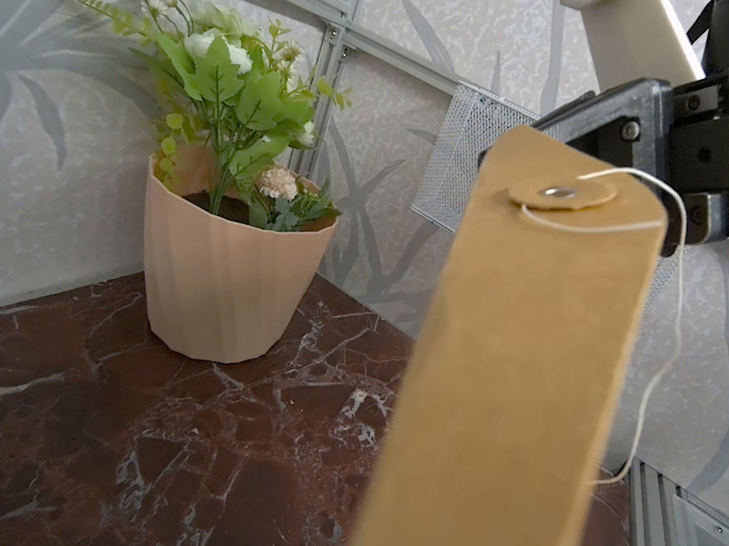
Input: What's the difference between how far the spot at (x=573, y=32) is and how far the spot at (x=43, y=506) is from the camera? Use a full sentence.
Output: The spot at (x=573, y=32) sits deeper in the scene than the spot at (x=43, y=506), by 0.176 meters.
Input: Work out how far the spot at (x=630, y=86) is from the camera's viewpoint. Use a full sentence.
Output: Looking through the camera, the spot at (x=630, y=86) is about 0.160 meters away.
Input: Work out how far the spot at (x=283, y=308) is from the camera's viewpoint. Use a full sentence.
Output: The spot at (x=283, y=308) has a depth from the camera of 0.533 meters.
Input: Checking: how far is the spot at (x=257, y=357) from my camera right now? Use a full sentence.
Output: The camera is separated from the spot at (x=257, y=357) by 0.565 meters.
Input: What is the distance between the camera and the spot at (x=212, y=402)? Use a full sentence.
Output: In this image, the depth of the spot at (x=212, y=402) is roughly 0.498 meters.
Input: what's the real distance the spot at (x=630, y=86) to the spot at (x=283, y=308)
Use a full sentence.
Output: The Euclidean distance from the spot at (x=630, y=86) to the spot at (x=283, y=308) measures 0.437 meters.
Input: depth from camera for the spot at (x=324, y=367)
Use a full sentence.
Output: The distance between the camera and the spot at (x=324, y=367) comes out to 0.593 meters.
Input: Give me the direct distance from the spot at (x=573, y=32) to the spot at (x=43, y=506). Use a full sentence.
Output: The segment joining the spot at (x=573, y=32) and the spot at (x=43, y=506) has a length of 0.739 meters.
